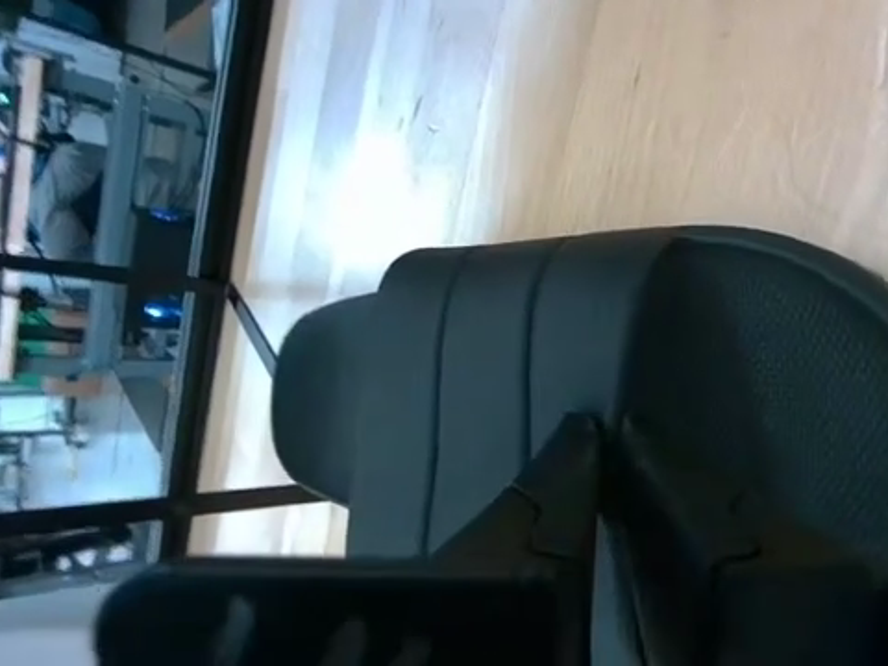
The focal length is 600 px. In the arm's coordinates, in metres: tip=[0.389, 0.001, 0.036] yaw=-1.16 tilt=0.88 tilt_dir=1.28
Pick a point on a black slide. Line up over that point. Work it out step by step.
Black slide: at (716, 332)
Where the gripper would land: (696, 443)
Error right in the picture ≈ 0.020 m
Error up in the picture ≈ 0.019 m
Picture right, in the arm's axes = (cos(yaw), sin(yaw)) = (cos(-1.16), sin(-1.16)) = (0.399, -0.917)
Picture up, in the arm's axes = (-sin(yaw), cos(yaw)) = (0.917, 0.399)
Move = error right × picture right + error up × picture up = 0.020 × (0.399, -0.917) + 0.019 × (0.917, 0.399) = (0.025, -0.011) m
Goal = tip + move = (0.389, 0.001) + (0.025, -0.011) = (0.414, -0.010) m
Length of the move = √(0.025² + (-0.011)²) = 0.027 m
Already lined up (within 0.02 m)? 0.027 ≥ 0.02, so no
